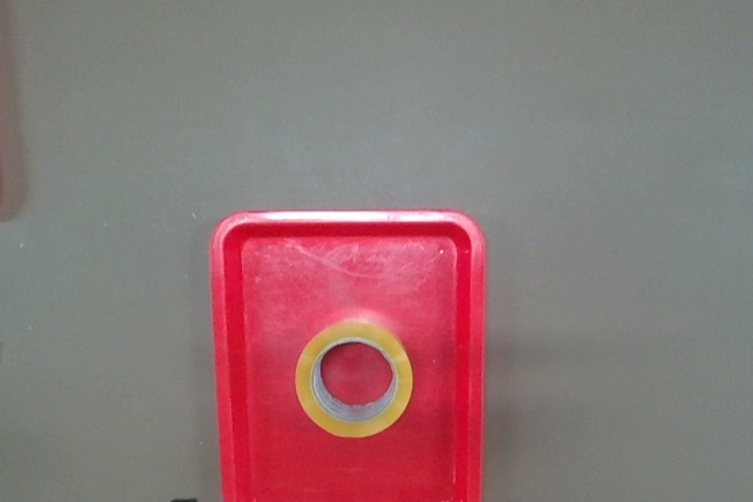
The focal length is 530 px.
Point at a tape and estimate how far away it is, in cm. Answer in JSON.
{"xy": [342, 418], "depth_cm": 50.2}
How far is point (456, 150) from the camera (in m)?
0.516
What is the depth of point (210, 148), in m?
0.515
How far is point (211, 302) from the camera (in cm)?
53.4
